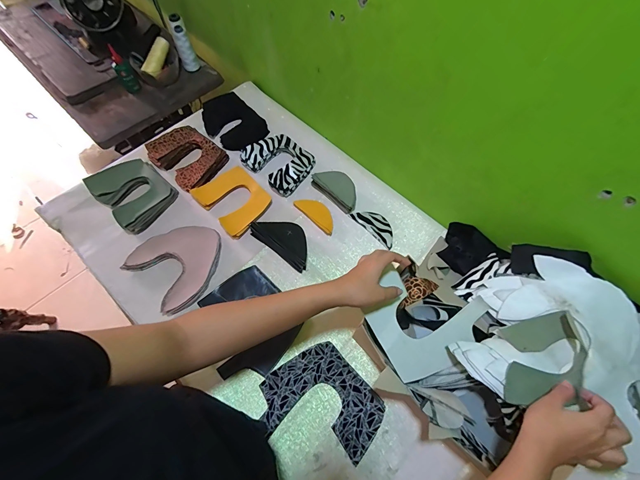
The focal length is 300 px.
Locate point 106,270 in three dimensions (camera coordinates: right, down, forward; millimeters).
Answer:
(-444, 63, 627)

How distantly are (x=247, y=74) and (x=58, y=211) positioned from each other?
0.60 m

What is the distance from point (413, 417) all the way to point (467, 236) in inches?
14.01

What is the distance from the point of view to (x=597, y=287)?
1.513ft

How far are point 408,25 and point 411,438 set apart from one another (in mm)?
663

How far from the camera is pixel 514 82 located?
0.43m

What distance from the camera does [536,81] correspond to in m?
0.42

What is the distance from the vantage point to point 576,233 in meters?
0.48

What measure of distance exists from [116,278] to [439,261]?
0.65 m

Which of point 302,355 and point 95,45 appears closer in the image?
point 302,355

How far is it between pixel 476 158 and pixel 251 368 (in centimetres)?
54.3

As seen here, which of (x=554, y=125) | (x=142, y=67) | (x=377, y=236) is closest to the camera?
(x=554, y=125)

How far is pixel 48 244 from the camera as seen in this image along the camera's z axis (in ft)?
4.87

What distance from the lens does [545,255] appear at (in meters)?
0.50

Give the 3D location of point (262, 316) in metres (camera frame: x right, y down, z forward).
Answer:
(-0.072, 0.096, 0.379)

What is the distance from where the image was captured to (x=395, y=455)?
1.634 feet

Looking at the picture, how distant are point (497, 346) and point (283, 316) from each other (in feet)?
1.02

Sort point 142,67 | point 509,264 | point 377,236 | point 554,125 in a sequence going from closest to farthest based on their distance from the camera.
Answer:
point 554,125 → point 509,264 → point 377,236 → point 142,67

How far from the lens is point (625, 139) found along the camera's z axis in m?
0.38

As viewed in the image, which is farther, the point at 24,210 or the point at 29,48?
the point at 24,210

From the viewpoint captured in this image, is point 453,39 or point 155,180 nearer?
point 453,39

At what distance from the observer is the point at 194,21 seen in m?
0.97

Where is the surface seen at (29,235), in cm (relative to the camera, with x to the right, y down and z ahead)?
(-143.3, -2.1, 148.9)
